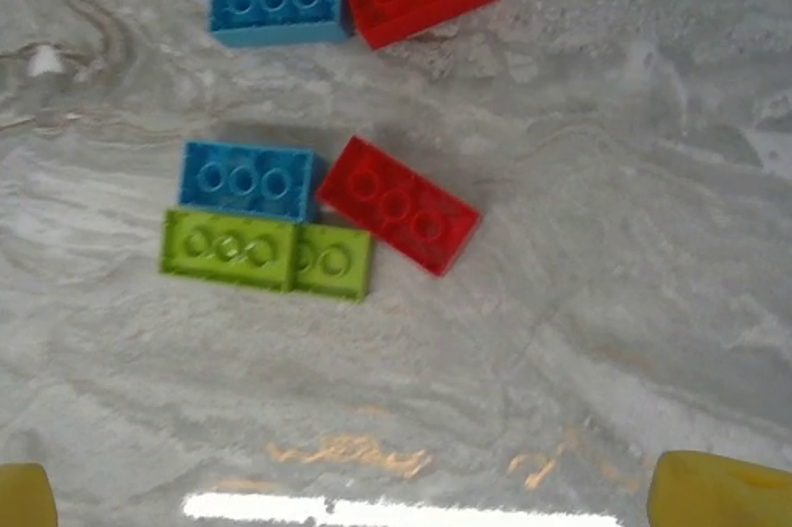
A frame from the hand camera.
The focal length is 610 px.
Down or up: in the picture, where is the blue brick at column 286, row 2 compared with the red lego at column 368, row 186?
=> up
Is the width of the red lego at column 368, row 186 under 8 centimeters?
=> yep
